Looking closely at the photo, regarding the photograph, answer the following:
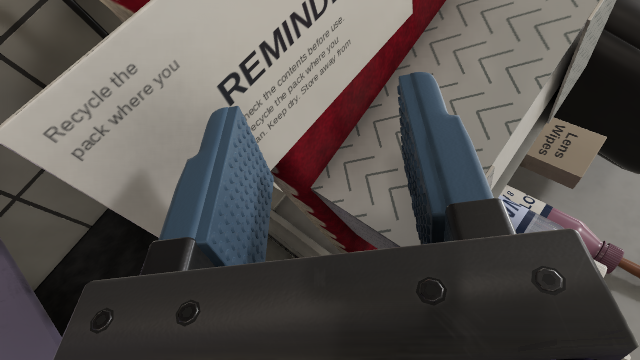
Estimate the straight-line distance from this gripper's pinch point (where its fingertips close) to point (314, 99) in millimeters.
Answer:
69

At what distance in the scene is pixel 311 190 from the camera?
237mm

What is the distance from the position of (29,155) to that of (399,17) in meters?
0.193

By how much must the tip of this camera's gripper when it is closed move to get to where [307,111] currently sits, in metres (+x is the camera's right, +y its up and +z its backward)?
(-0.009, 0.020, -0.064)

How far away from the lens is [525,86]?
0.696ft

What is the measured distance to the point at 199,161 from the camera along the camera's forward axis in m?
0.105

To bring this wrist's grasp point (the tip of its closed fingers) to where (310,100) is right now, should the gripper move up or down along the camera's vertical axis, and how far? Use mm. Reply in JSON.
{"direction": "up", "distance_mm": 25}

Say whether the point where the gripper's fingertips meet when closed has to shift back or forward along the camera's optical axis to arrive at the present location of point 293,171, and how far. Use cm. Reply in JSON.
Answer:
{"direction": "forward", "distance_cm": 8.1}

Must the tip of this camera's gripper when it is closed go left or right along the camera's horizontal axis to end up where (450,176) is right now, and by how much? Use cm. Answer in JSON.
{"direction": "right", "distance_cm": 2.6}

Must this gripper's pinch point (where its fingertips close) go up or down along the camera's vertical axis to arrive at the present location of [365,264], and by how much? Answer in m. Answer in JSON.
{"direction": "down", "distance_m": 0.031}

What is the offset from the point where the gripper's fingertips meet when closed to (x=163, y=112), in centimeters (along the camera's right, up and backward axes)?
(-5.8, 0.8, 0.0)

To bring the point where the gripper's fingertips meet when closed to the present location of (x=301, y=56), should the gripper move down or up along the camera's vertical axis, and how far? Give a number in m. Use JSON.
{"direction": "up", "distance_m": 0.041}

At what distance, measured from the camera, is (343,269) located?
0.067m

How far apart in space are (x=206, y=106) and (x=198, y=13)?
1.33 inches

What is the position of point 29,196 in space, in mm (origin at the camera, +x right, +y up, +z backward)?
(-591, -34, -755)

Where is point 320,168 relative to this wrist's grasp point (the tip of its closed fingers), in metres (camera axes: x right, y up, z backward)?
(-0.002, -0.009, -0.102)

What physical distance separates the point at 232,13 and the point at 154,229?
9.0 centimetres

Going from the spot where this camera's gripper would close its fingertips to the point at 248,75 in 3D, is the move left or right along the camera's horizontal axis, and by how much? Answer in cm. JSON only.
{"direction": "left", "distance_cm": 3.2}

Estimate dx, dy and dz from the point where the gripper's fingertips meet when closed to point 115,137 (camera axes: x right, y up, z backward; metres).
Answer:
(-0.070, -0.002, 0.008)

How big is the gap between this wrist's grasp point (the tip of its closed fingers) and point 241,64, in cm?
4.8
